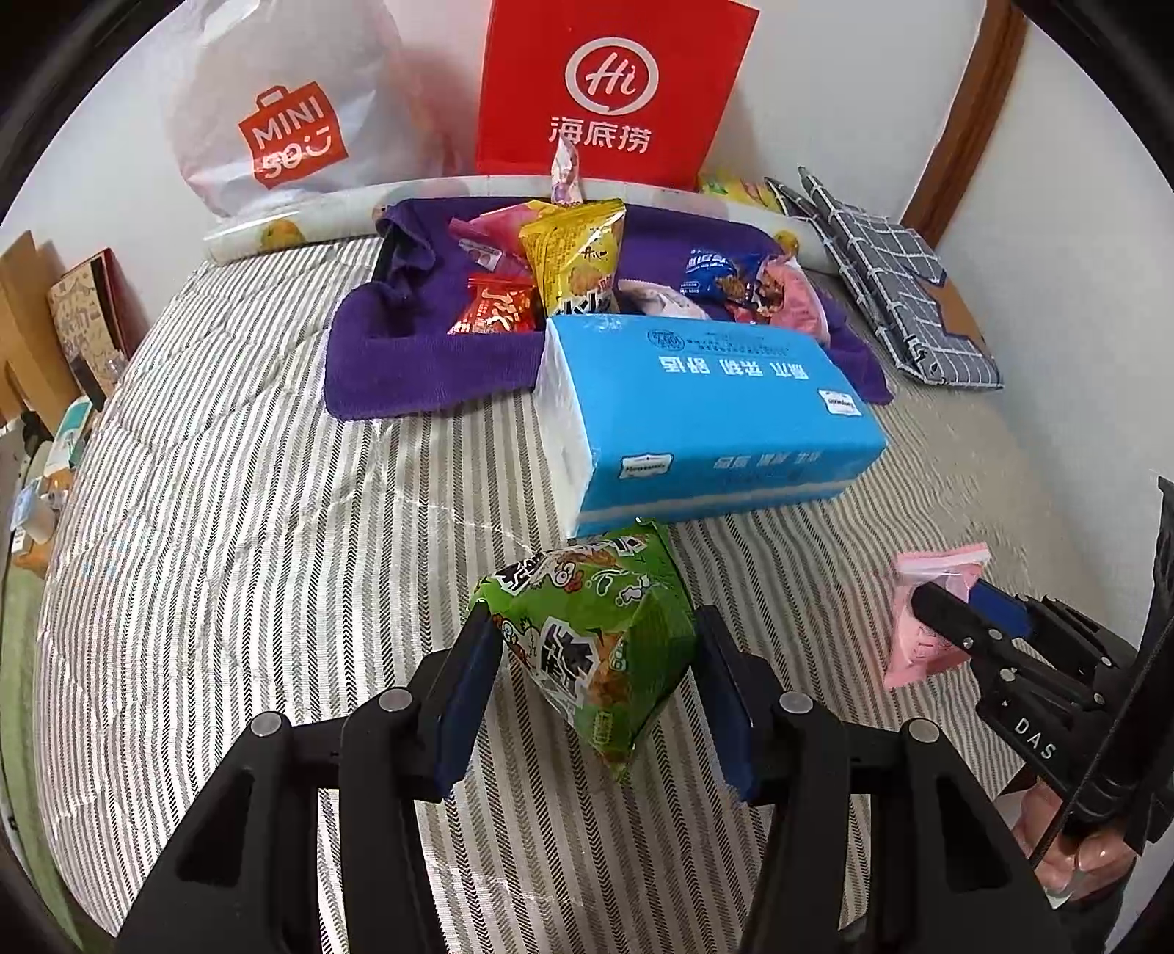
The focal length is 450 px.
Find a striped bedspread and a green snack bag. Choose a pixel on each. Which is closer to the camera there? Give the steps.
Striped bedspread: at (254, 551), depth ≈ 15.8 cm
Green snack bag: at (596, 621), depth ≈ 9.7 cm
Compare the depths: 9.7 < 15.8
Closer to the camera: green snack bag
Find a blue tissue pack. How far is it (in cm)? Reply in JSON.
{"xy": [666, 419], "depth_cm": 16.0}
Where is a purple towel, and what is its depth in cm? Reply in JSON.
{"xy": [393, 356], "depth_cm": 18.9}
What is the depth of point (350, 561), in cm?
16.8
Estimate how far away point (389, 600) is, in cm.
16.1
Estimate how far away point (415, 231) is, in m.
0.278
